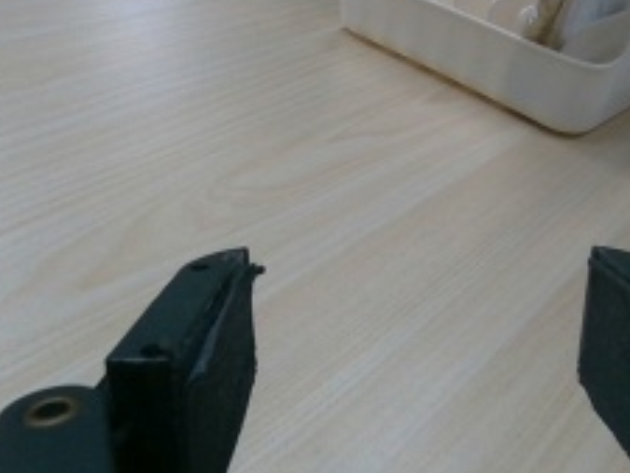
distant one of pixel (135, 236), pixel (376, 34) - pixel (376, 34)
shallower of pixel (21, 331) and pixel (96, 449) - pixel (96, 449)
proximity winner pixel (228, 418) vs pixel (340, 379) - pixel (228, 418)
